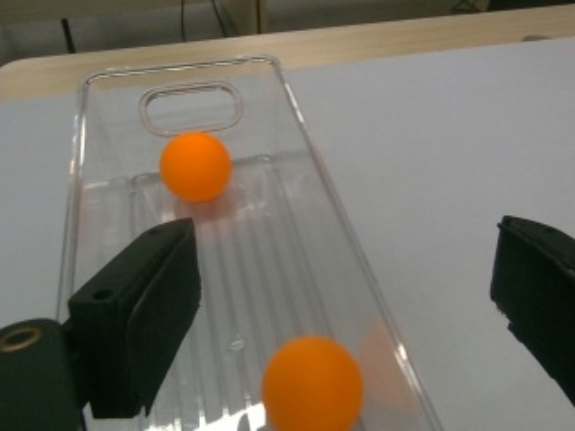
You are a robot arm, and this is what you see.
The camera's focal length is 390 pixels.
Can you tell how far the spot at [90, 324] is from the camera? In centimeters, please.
6.5 cm.
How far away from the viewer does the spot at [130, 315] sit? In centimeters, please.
6.8 cm.
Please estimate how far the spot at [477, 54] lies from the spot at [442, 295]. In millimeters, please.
263 mm.
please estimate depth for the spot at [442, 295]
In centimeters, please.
20.8 cm.
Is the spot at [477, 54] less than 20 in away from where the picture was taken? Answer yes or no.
Yes.
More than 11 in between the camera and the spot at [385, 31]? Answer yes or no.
Yes.
